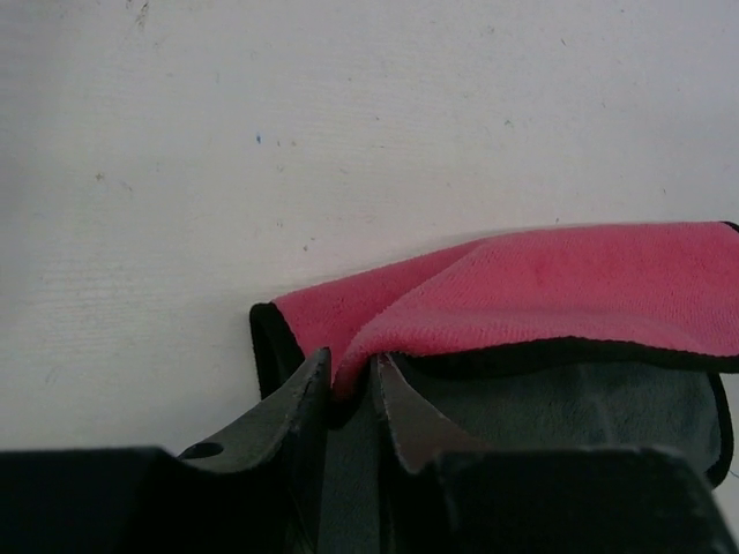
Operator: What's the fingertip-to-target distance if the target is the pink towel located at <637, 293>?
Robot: ~0.165 m
